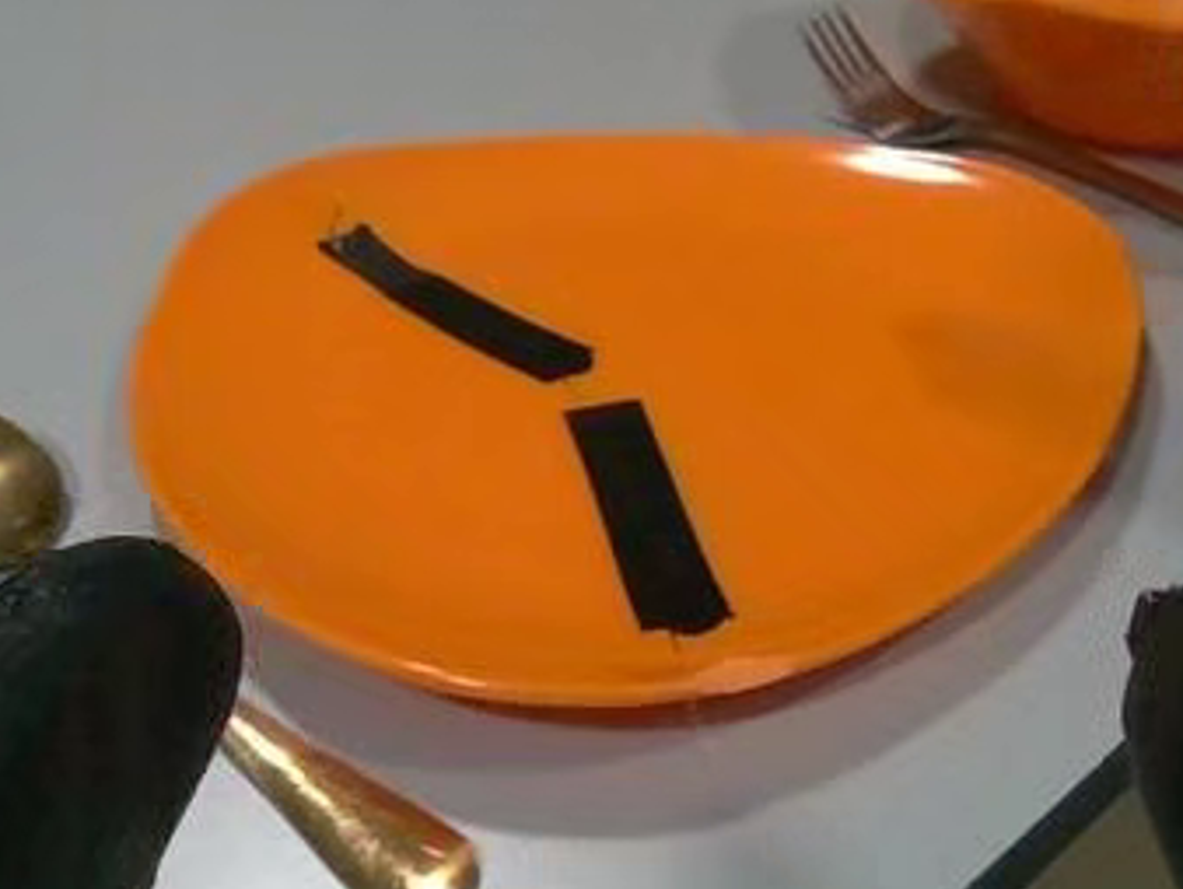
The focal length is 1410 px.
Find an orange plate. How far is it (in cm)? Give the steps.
Pixel: (880, 351)
Endpoints: (134, 421), (1118, 421)
Apparent span = 1118 - 134 = 984 px
Real span ≈ 20.5 cm
Depth = focal length · real span / apparent span = 1410 · 20.5 / 984 = 29.4 cm
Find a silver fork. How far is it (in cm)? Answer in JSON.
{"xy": [880, 106], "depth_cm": 42.1}
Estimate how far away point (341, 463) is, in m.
0.302
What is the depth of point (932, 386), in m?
0.313
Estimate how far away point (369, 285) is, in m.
0.359
